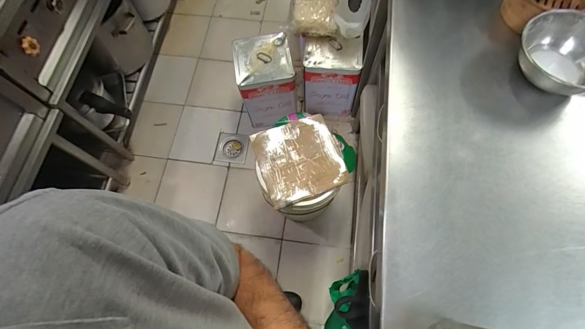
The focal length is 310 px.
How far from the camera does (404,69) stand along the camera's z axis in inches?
23.91

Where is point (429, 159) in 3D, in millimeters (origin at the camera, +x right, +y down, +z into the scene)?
(241, -9, 546)

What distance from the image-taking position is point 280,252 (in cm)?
130.1

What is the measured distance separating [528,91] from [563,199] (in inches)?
8.77

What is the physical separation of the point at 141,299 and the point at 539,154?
25.14 inches

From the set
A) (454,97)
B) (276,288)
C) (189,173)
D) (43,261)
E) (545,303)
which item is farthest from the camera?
(189,173)

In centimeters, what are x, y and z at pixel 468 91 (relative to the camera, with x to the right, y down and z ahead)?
(33.0, -13.7, 58.3)

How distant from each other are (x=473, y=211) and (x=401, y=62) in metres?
0.31

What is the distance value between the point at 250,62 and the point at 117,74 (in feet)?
2.09

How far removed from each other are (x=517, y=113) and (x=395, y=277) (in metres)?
0.39

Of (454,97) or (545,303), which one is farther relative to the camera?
(454,97)

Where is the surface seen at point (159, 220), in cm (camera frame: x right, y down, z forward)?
(-9.9, 4.1, 23.0)

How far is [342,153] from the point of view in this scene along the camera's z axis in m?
1.05

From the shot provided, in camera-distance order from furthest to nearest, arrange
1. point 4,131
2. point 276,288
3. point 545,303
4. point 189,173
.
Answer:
point 189,173 → point 4,131 → point 545,303 → point 276,288

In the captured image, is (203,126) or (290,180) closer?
(290,180)

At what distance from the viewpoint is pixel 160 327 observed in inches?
7.51

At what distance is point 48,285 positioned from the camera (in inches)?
5.95

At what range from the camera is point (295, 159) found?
1063mm

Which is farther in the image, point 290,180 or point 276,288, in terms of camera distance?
point 290,180

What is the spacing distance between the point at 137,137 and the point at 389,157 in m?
1.35

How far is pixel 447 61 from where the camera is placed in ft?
1.98

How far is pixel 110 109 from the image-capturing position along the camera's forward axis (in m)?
1.21

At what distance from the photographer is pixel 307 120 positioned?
1.09 metres
